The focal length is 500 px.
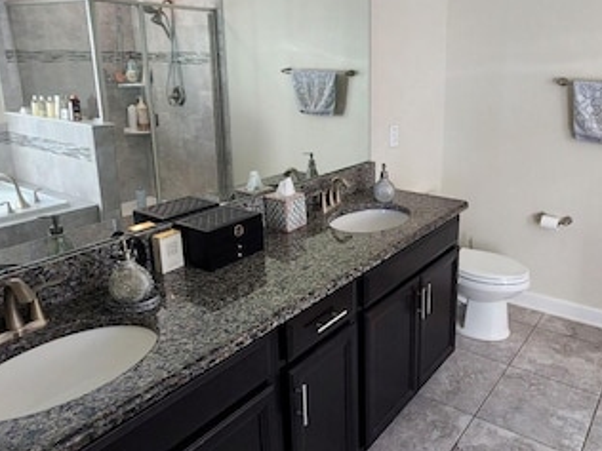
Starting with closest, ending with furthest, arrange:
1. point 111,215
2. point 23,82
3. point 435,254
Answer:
point 23,82, point 111,215, point 435,254

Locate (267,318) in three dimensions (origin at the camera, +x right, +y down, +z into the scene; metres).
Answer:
(-0.07, 0.23, 1.36)

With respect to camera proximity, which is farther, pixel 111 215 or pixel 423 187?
pixel 423 187

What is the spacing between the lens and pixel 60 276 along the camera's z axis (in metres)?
1.53

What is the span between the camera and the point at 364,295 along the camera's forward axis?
1762mm

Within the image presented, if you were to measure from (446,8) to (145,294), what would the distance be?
2317 mm

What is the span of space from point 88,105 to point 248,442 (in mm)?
1064

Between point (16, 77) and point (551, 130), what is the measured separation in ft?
7.87

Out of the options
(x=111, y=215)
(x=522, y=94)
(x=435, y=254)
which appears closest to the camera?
(x=111, y=215)

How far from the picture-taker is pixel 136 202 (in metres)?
1.77

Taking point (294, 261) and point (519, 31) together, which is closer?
point (294, 261)

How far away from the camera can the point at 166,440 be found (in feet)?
4.02

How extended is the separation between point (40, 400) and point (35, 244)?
424 millimetres

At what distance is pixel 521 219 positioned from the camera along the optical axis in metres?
2.82

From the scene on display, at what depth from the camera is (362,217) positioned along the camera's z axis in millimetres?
2261

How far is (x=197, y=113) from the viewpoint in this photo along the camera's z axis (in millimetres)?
1927

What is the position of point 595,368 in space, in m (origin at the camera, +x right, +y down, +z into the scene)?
(1.50, 0.72, 2.37)

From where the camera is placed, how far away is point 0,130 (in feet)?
4.68

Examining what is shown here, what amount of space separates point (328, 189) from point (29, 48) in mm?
1229

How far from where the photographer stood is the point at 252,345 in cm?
138

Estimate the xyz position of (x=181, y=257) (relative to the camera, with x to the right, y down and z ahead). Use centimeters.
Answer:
(-35, 9, 172)

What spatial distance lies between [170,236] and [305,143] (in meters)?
0.90

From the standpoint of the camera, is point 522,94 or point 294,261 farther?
point 522,94
